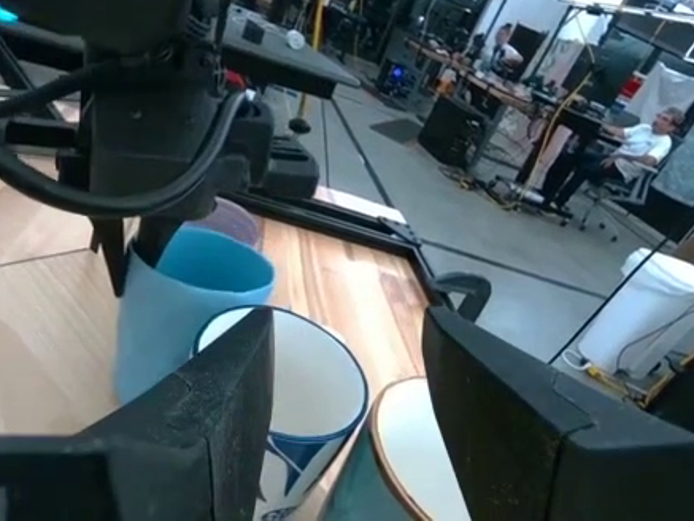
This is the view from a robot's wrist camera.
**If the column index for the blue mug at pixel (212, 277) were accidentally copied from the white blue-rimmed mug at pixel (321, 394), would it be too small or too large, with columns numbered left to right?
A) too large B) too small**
A) too large

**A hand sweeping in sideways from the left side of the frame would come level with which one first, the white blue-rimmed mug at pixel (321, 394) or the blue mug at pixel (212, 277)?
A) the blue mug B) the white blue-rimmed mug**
A) the blue mug

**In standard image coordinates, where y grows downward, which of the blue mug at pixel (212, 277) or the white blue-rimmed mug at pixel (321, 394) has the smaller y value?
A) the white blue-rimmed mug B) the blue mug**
B) the blue mug

